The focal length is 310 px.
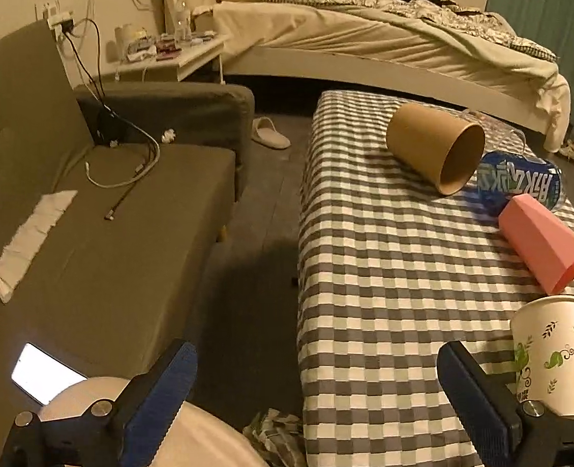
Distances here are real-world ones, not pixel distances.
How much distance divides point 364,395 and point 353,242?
0.420 ft

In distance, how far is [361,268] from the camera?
0.785 feet

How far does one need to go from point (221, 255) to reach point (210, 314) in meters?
0.19

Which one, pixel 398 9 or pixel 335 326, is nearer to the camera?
pixel 335 326

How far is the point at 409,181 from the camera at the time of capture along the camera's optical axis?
1.047ft

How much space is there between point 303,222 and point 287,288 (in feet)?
1.75

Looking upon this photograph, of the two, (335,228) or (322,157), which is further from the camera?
(322,157)

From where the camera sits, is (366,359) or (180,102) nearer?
(366,359)

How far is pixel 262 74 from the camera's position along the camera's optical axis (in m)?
1.32

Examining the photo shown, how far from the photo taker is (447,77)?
115.3 cm

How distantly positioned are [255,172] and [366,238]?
947 mm

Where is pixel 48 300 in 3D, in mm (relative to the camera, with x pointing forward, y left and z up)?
(426, 426, -106)

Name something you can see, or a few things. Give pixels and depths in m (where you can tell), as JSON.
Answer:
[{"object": "bed", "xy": [379, 35], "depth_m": 1.122}, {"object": "lit phone", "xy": [46, 374]}, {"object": "grey sofa", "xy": [89, 213], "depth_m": 0.575}]

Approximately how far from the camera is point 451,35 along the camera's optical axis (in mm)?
1044

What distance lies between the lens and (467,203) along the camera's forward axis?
0.30 m

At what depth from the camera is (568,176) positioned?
1392 millimetres

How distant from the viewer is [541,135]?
4.148ft

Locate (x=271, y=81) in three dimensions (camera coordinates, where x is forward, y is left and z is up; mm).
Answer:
(1561, 99, 824)
